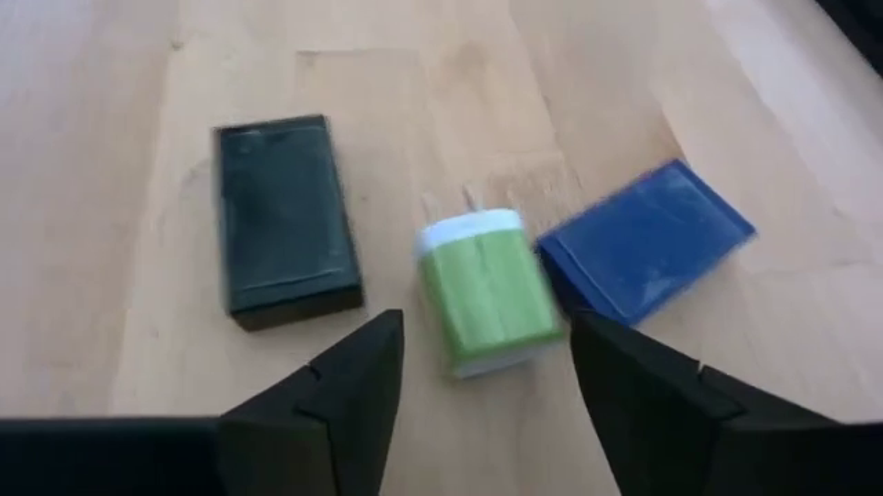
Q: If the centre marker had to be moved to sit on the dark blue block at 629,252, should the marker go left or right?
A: Right
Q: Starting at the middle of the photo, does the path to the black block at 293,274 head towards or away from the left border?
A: Towards
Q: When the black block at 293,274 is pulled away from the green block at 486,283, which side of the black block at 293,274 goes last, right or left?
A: Right
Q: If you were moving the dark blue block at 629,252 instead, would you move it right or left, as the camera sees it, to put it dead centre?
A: Left
